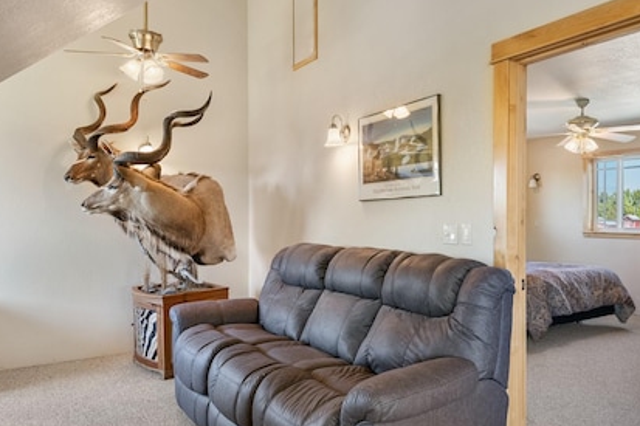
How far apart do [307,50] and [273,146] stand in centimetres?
102

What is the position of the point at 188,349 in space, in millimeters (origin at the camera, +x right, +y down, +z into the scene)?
(-781, 822, 3085)

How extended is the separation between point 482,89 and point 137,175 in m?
2.67

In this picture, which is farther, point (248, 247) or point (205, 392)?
point (248, 247)

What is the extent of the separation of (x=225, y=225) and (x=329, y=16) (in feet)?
6.34

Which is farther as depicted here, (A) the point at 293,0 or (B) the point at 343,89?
(A) the point at 293,0

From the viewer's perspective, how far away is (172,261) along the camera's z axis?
14.1 feet

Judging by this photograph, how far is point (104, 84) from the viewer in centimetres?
484

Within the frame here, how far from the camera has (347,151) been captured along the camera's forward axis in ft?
12.7

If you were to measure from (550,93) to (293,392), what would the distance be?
441cm

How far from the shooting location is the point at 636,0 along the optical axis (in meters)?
1.95

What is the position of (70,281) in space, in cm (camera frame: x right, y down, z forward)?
(-222, 62, 471)

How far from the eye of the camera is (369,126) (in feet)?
11.7

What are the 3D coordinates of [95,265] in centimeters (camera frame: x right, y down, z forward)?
(-205, 49, 482)

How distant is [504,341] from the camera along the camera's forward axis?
7.31 feet

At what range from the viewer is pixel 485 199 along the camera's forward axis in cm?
262

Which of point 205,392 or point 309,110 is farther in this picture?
point 309,110

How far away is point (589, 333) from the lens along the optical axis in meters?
5.31

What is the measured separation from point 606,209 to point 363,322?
18.5ft

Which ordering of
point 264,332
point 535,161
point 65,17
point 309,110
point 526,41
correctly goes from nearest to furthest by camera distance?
point 65,17
point 526,41
point 264,332
point 309,110
point 535,161

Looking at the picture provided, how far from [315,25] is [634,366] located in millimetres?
3977

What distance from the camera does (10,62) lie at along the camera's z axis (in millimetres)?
2287

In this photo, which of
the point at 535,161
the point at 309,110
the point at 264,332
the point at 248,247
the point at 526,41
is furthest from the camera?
the point at 535,161
